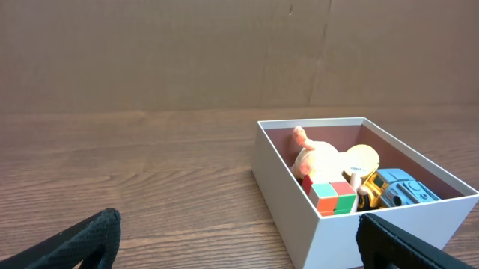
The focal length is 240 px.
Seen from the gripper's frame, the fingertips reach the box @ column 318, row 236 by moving 7.2 cm right, 10.7 cm down and 8.6 cm forward.
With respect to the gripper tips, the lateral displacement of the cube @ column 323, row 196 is 10.0 cm right.
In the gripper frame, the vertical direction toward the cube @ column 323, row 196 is down.
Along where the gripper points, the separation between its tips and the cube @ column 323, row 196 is 15.8 cm.
